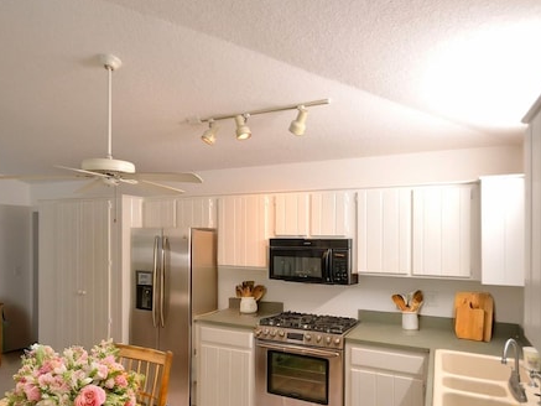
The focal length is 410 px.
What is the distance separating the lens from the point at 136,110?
327cm

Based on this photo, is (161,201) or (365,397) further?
(161,201)

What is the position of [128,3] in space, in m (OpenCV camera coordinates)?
(-0.67, -0.94, 1.95)

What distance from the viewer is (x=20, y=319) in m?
5.71

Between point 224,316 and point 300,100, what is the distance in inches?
85.8

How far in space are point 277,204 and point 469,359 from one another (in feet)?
6.35

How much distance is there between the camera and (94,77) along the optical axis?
2.90 metres

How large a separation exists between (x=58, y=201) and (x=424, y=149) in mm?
3917

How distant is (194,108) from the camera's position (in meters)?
3.10

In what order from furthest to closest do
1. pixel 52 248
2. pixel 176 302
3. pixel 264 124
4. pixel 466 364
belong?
pixel 52 248, pixel 176 302, pixel 264 124, pixel 466 364

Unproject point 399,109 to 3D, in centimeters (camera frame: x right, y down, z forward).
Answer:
(88, -64, 279)

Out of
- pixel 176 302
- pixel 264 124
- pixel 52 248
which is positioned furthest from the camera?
pixel 52 248

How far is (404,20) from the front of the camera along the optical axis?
165 centimetres

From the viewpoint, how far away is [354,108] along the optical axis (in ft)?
9.32

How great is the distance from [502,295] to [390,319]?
89 cm

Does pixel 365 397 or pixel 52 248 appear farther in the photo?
pixel 52 248

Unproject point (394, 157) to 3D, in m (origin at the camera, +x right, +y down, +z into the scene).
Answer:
(1.09, -0.40, 3.59)

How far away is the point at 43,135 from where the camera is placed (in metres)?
4.03

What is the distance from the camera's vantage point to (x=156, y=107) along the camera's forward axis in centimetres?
316

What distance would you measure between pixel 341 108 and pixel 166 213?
2.28 m

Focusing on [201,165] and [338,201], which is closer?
[338,201]

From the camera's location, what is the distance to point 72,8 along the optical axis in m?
2.20

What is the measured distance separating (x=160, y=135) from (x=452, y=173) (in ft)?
8.35
